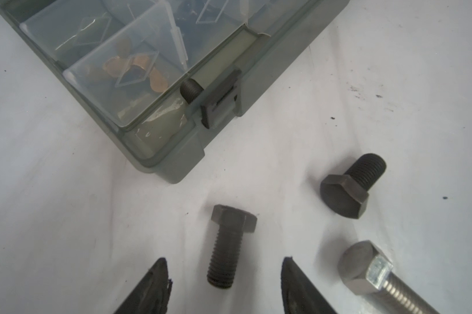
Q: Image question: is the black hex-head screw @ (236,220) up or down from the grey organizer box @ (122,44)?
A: down
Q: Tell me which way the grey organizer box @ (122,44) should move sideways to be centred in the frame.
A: right
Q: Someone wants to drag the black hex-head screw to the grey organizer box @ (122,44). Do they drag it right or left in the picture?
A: left
